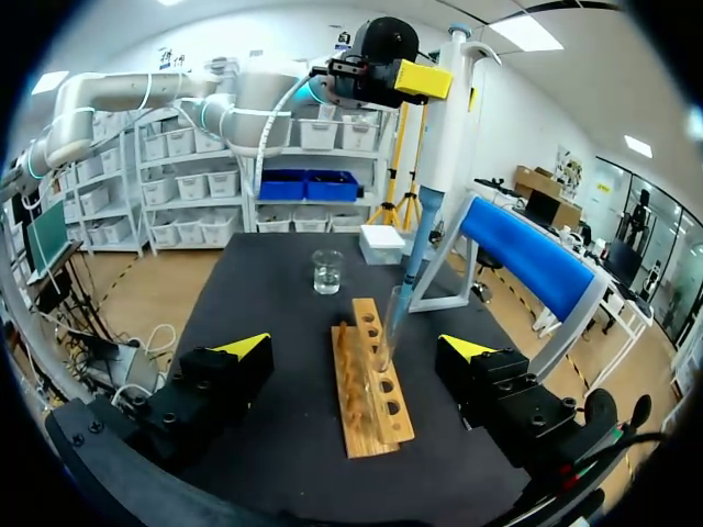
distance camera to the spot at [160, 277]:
5.0 feet
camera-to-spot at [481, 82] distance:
6.3 feet
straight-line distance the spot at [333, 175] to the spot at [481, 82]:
7.3 feet
